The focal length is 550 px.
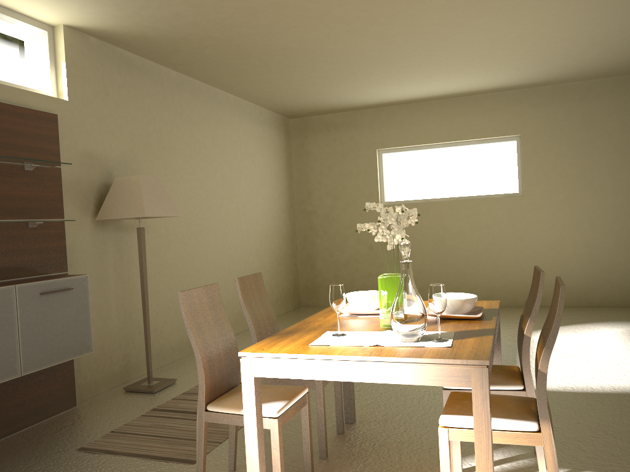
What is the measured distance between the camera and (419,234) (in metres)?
8.02

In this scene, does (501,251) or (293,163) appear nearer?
(501,251)

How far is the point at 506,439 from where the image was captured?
2171mm

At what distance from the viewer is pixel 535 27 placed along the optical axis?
16.4ft

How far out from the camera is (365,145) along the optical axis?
825 cm

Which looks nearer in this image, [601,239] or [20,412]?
[20,412]

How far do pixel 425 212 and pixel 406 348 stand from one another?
19.7 ft

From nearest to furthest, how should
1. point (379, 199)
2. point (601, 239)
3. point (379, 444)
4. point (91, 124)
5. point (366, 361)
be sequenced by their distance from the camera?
point (366, 361), point (379, 444), point (91, 124), point (601, 239), point (379, 199)

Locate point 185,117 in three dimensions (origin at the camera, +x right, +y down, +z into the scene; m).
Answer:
(-1.39, -1.27, 5.87)

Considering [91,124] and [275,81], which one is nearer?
[91,124]

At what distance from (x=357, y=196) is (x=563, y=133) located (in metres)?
2.97

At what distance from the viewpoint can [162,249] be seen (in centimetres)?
538

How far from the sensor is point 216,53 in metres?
5.22

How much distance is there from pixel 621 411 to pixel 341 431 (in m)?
1.80

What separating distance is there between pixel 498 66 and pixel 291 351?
519cm

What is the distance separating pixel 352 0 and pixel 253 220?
3.68 m

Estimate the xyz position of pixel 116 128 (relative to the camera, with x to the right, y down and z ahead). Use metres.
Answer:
(-1.76, -0.96, 4.84)

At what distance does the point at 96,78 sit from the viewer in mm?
4639

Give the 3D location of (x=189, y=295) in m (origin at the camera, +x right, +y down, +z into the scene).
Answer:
(-0.62, 0.29, 2.69)

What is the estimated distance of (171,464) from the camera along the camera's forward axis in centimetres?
306

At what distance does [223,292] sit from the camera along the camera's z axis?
645 centimetres

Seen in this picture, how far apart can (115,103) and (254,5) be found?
1.59 metres

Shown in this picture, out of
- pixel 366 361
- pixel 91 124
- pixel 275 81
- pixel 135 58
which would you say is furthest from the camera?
pixel 275 81
